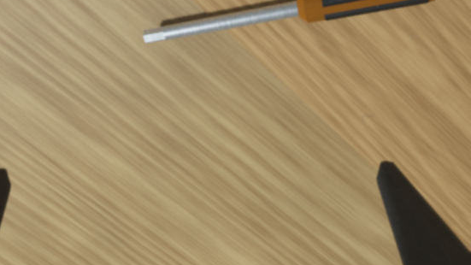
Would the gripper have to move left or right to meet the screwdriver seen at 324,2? right
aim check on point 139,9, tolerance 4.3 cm yes
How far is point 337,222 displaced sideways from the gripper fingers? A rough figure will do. right: 8 cm
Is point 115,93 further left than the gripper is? yes
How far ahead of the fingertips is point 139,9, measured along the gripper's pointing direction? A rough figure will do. 13 cm
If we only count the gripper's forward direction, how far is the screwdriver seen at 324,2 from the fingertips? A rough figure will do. 10 cm
